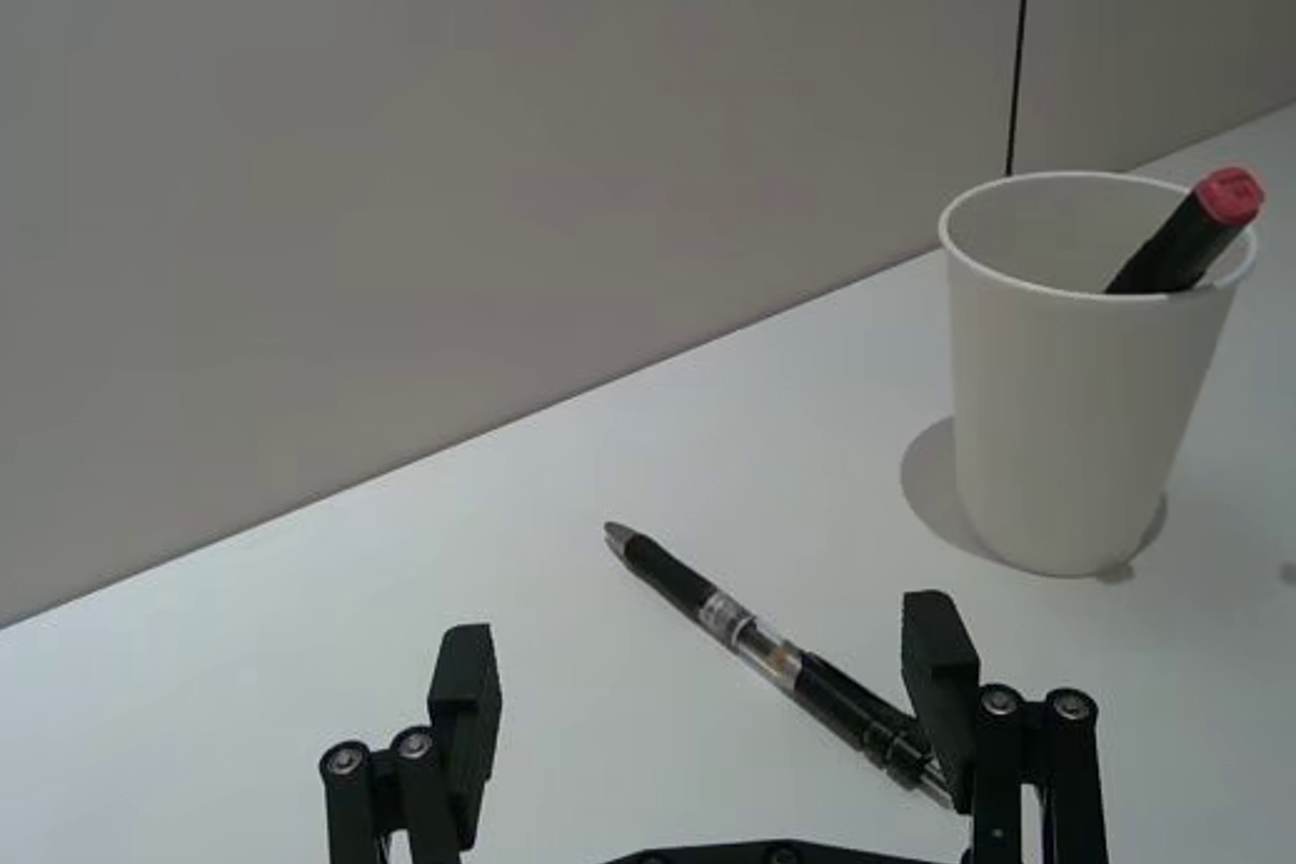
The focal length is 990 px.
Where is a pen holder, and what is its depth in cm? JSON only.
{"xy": [1075, 380], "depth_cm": 27.1}
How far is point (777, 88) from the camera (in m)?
0.426
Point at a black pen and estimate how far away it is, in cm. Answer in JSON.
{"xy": [875, 727], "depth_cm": 26.1}
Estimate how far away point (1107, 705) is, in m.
0.275
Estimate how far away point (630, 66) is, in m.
0.383
